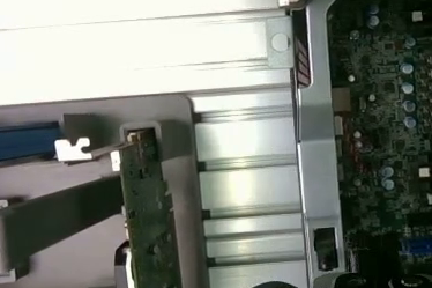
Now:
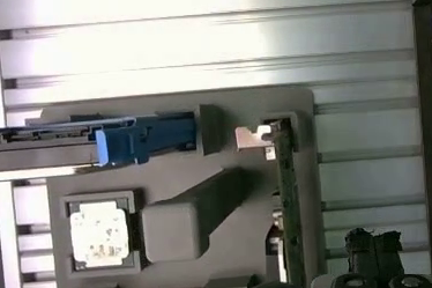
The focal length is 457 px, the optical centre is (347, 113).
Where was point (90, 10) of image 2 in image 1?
out of view
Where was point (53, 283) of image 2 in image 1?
out of view
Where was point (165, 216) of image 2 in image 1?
out of view
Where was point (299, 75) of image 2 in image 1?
[179, 84]
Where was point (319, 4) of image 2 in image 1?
[198, 12]
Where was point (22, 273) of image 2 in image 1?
out of view
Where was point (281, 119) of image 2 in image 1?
[145, 129]
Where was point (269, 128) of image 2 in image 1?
[89, 142]
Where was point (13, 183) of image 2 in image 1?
out of view
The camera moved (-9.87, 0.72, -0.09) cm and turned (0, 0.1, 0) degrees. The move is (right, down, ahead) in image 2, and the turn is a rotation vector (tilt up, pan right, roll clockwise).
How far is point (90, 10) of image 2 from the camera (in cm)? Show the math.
In image 1: out of view, so can't triangulate
Estimated depth ~ 36.7 cm
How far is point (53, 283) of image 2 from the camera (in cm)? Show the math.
In image 1: out of view, so can't triangulate
Estimated depth ~ 37.1 cm
